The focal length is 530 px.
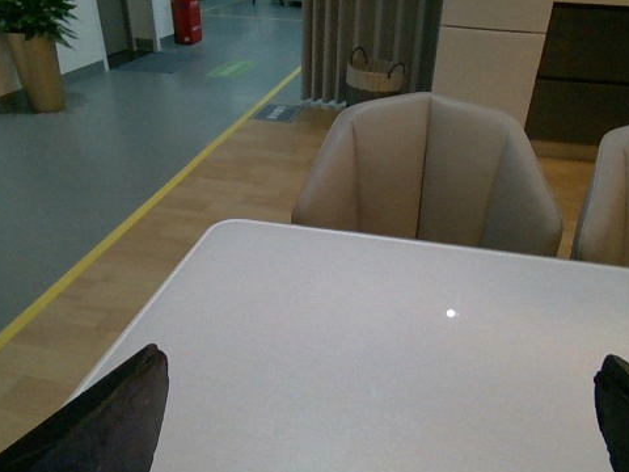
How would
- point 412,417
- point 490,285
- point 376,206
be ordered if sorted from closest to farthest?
point 412,417, point 490,285, point 376,206

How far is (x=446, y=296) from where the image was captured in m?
0.718

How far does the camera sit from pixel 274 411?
0.521 m

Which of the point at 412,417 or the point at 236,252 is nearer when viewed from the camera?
the point at 412,417

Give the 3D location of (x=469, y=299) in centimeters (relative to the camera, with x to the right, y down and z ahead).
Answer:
(21.5, 8.8, 71.3)

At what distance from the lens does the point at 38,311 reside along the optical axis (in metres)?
1.630

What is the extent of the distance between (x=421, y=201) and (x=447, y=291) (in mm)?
207

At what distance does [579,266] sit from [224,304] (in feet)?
1.780

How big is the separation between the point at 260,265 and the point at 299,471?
35.8cm

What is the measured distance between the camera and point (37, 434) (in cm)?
7.4

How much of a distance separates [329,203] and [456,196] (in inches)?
8.31

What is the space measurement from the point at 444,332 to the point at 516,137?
1.214ft

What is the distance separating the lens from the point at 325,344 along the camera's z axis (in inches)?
24.21

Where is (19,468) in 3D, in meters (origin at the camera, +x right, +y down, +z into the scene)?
(-0.038, 0.030, 0.067)

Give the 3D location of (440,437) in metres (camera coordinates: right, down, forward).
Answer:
(0.123, 0.195, 0.495)

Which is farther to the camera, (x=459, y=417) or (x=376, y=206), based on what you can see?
(x=376, y=206)

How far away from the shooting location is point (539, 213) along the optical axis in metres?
0.802

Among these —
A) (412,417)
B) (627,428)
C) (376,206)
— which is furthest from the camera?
(376,206)

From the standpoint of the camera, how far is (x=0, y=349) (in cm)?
149.4

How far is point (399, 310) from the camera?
68.0 centimetres

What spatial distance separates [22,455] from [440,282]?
0.719 m

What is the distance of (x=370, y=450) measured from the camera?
48.1cm

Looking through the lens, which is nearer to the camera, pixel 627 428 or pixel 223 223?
pixel 627 428
